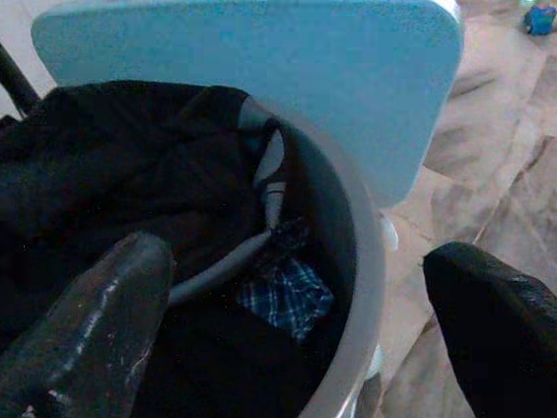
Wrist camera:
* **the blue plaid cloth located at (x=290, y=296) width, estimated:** 51 millimeters
